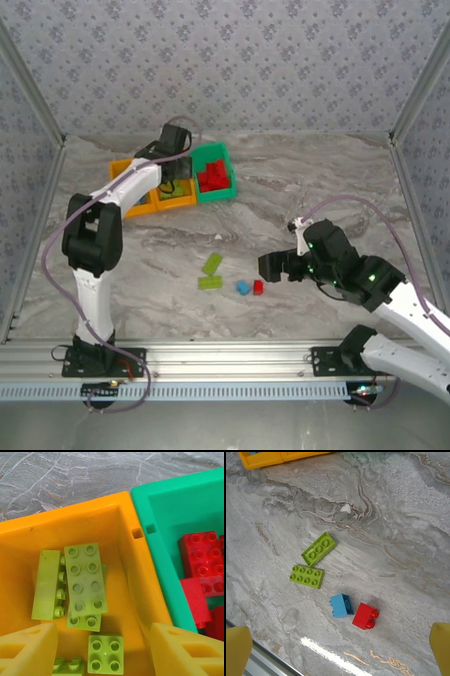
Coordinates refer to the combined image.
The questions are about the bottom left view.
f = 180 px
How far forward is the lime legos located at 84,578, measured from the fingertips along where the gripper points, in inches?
2.9 in
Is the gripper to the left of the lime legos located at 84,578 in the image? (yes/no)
no
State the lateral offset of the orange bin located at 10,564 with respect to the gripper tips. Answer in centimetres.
left: 7.9 cm
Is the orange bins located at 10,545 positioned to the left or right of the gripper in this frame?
left
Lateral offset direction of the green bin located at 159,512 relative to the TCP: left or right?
right
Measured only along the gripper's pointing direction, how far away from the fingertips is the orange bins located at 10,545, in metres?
0.068 m
